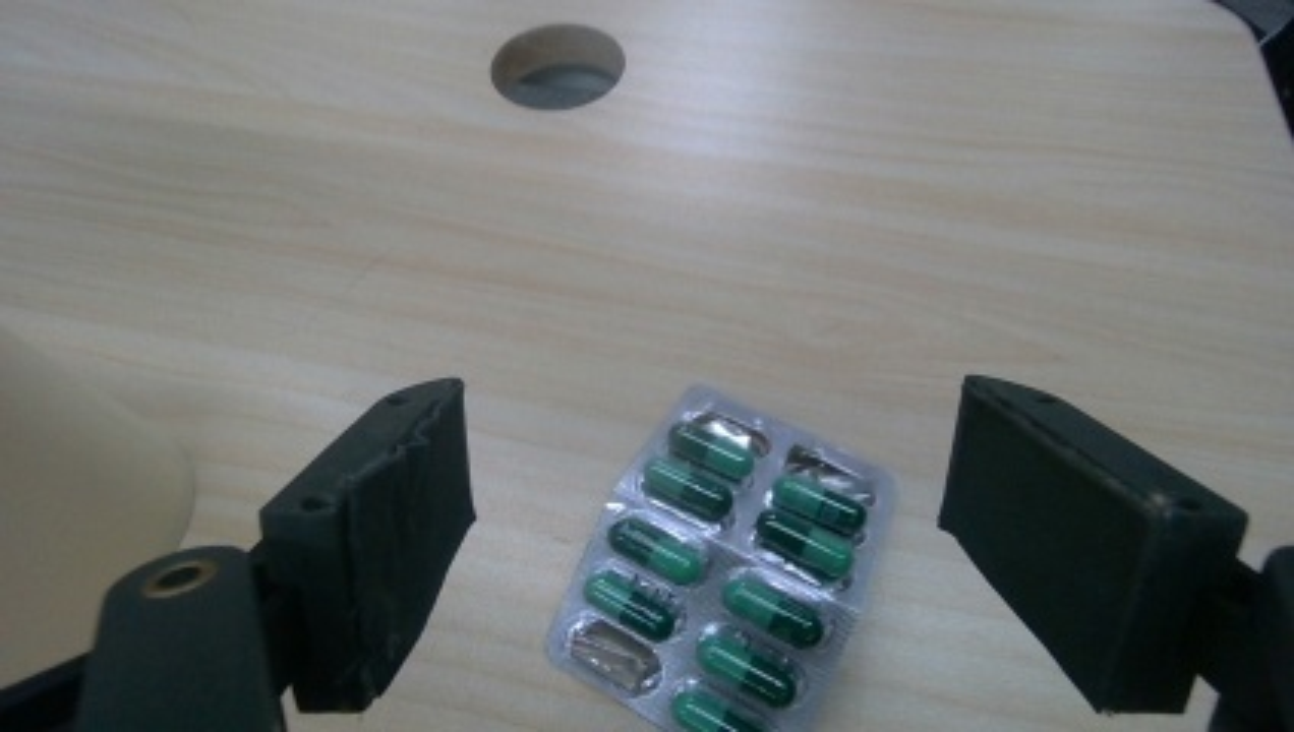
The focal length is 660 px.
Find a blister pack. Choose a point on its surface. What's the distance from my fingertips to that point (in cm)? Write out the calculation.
Where the fingertips would meet: pixel (697, 417), depth ≈ 11.2 cm
Blister pack: pixel (712, 605), depth ≈ 13.8 cm
Ahead = object depth - fingertip depth = 13.8 - 11.2 = 2.6 cm
Right of the fingertips ≈ 0.5 cm
Down from the fingertips ≈ 4.1 cm
Distance = sqrt(ahead^2 + right^2 + down^2) = sqrt(2.6^2 + 0.5^2 + 4.1^2) = 4.9 cm
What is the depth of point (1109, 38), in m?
0.246
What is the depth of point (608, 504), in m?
0.153
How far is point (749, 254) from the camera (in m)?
0.200
